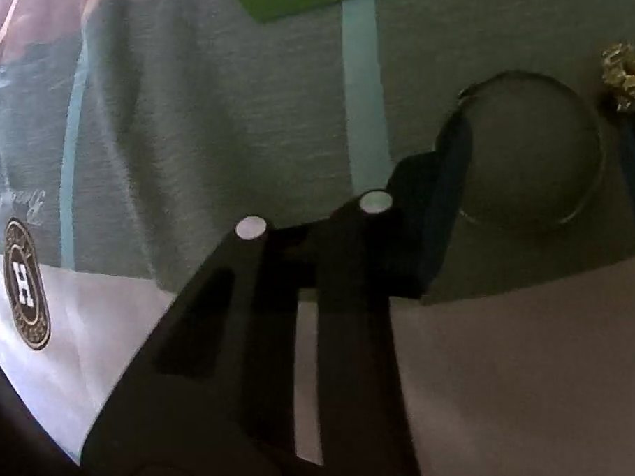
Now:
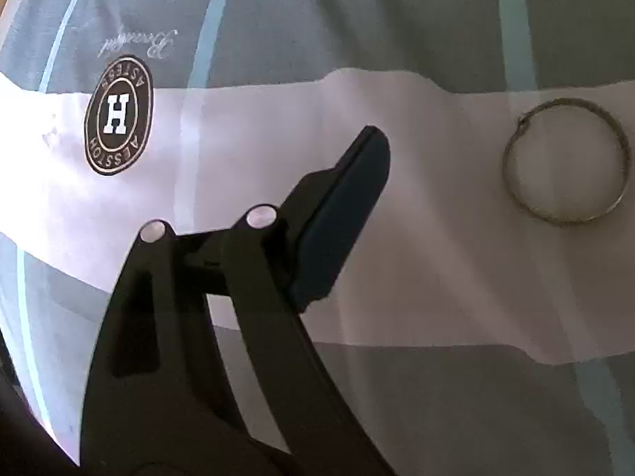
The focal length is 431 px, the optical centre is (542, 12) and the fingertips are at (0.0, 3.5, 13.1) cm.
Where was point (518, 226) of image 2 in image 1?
out of view
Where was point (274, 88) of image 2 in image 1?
[125, 281]
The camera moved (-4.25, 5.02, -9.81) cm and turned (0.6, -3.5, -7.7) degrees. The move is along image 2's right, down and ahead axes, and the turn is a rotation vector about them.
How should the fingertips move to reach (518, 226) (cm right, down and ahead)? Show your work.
In image 1: out of view, so can't triangulate
Depth ≈ 16.7 cm
Right of the camera ≈ -1.0 cm
Down from the camera ≈ 9.1 cm
Offset = (right, down, depth) - fingertips = (-1.0, 9.1, 16.7) - (0.0, 3.5, 13.1) = (-1.0, 5.6, 3.6) cm
Is that point where the fingertips would close? no
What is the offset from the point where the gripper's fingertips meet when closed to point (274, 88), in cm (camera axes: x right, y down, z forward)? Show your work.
In image 1: (125, 281)
Lens distortion: too large to triangulate
Depth ≈ 19.2 cm
Right of the camera ≈ -14.1 cm
Down from the camera ≈ 4.0 cm
Offset = (right, down, depth) - fingertips = (-14.1, 4.0, 19.2) - (0.0, 3.5, 13.1) = (-14.1, 0.5, 6.1) cm
Is that point where the fingertips would close? no
